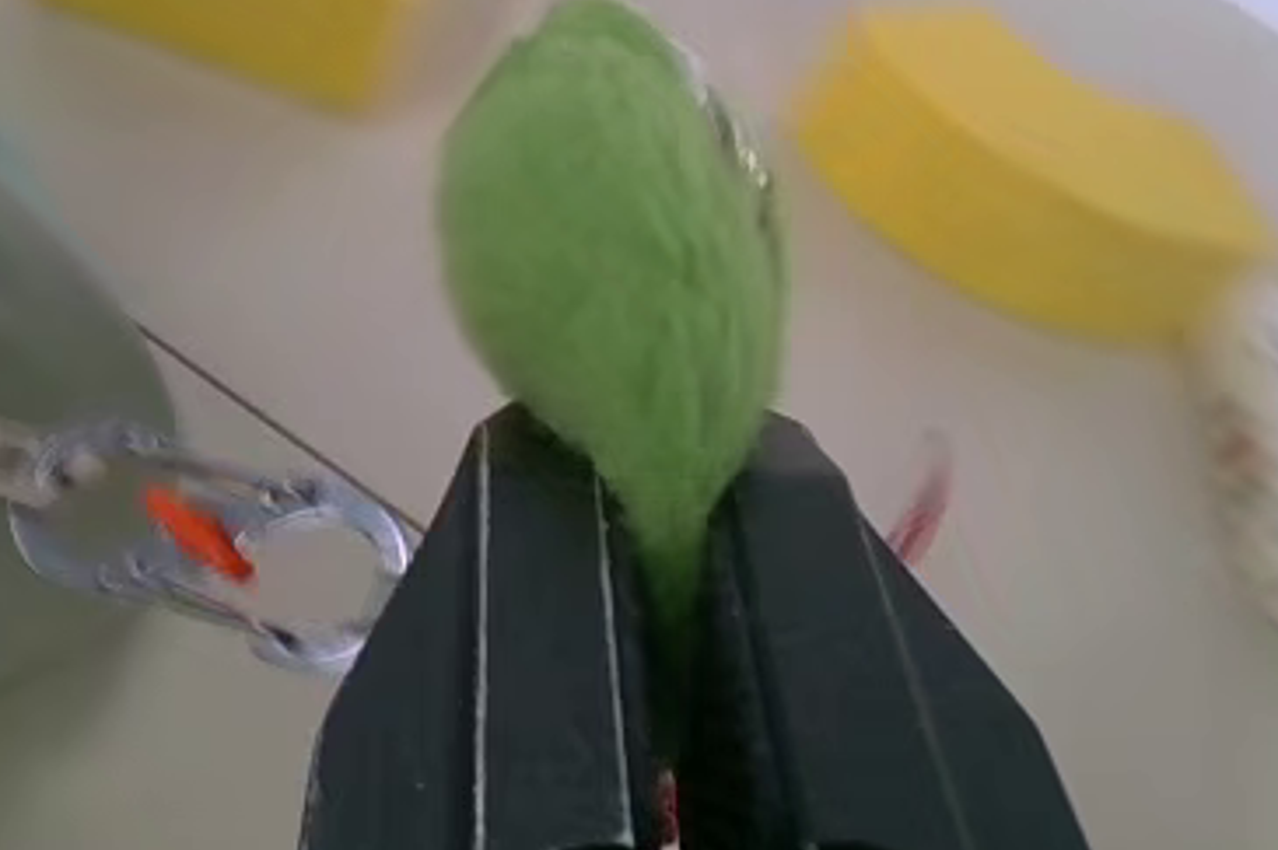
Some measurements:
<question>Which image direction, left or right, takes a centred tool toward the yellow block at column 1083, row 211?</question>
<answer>right</answer>
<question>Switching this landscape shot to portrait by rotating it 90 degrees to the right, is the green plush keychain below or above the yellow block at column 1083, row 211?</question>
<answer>above</answer>
